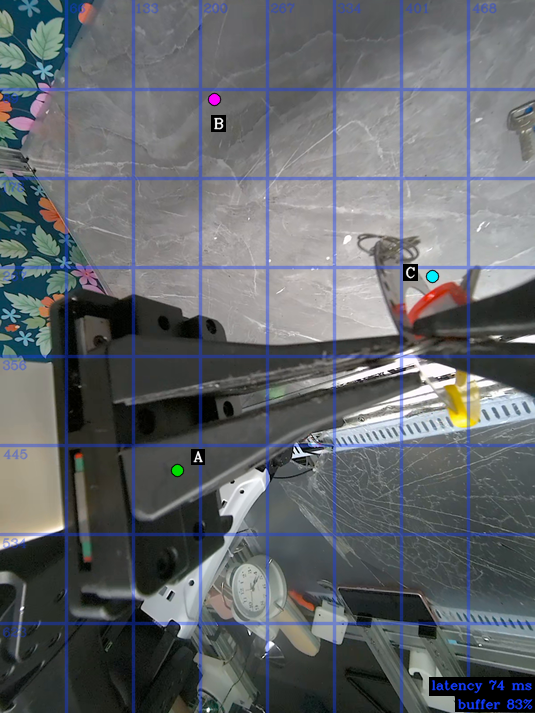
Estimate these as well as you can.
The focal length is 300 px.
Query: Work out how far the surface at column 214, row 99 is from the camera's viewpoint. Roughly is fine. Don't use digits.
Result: Forty-three centimetres.
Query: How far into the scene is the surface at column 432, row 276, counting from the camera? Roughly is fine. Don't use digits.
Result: Forty centimetres.
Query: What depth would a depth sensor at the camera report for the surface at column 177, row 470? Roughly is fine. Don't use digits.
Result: Eight centimetres.
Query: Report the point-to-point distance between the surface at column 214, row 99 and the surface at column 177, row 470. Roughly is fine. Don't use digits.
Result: Fifty-four centimetres.
